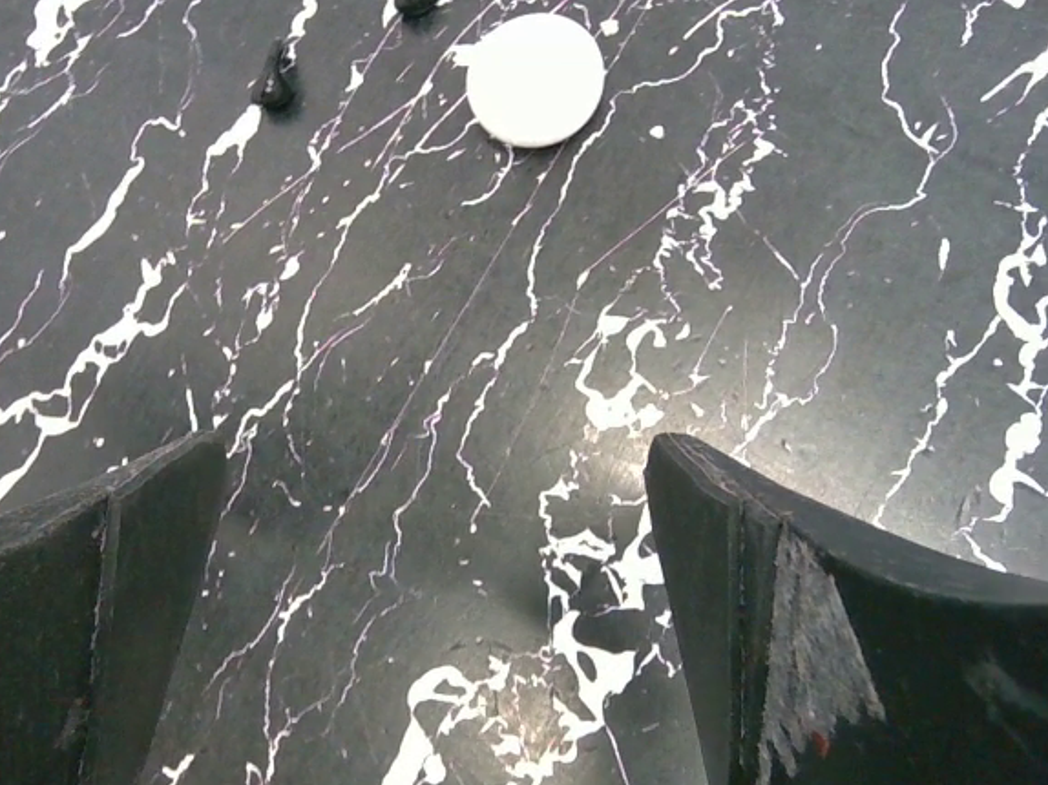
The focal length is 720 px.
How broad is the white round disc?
Approx. 51 millimetres.
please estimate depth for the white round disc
Approx. 257 millimetres.
